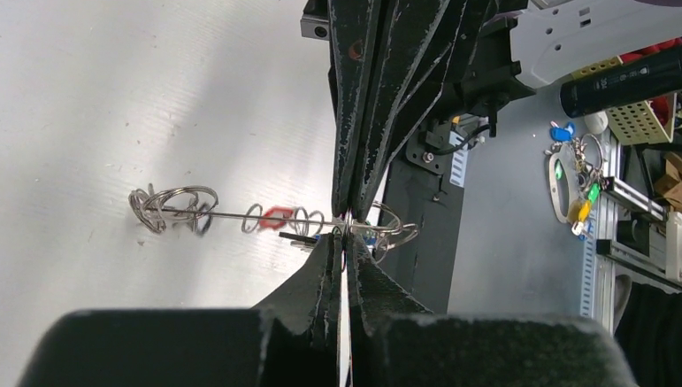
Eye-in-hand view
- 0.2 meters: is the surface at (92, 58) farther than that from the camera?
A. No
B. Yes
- B. Yes
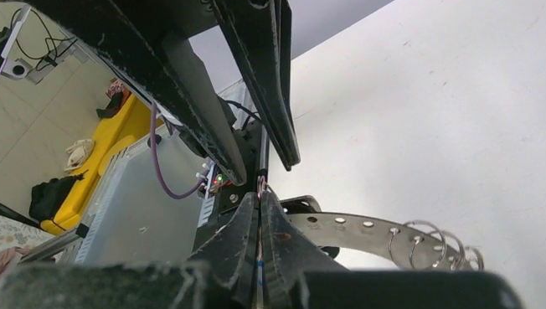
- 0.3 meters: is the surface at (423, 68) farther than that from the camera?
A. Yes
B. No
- A. Yes
